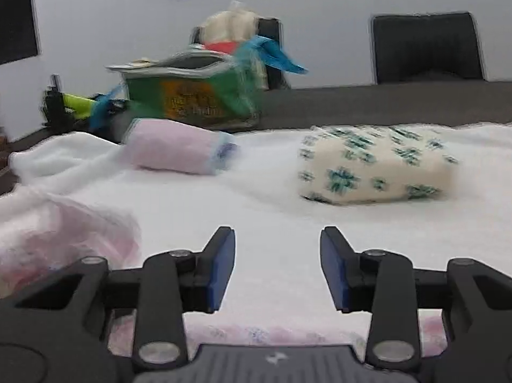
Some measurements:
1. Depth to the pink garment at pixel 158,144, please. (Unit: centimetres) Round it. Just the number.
59
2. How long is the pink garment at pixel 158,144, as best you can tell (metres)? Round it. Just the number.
0.17
